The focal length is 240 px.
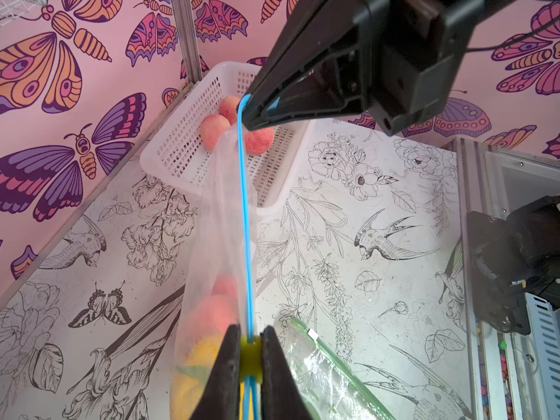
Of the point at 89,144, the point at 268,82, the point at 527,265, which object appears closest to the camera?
the point at 268,82

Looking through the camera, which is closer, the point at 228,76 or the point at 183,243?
the point at 183,243

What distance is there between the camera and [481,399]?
370mm

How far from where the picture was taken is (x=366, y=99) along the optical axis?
15.1 cm

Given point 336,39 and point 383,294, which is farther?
point 383,294

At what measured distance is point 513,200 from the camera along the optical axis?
56.0cm

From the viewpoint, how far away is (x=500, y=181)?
0.582 m

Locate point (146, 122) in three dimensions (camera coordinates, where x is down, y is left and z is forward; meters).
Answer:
(-0.213, 0.350, 0.570)

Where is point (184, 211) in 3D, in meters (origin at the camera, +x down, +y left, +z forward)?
(0.004, 0.195, 0.457)

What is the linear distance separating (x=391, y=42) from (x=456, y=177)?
1.876ft

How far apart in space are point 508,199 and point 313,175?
40.9cm

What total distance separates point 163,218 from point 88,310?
18.4cm

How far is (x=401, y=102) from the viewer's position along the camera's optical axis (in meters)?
0.134

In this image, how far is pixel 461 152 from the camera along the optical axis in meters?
0.620

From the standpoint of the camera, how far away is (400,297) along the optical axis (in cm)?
42.7

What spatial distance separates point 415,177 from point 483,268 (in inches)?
8.03

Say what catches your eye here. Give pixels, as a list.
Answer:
- peach [214, 316]
- clear zip-top bag [218, 254]
- blue zipper [244, 218]

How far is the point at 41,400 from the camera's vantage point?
28.8 centimetres
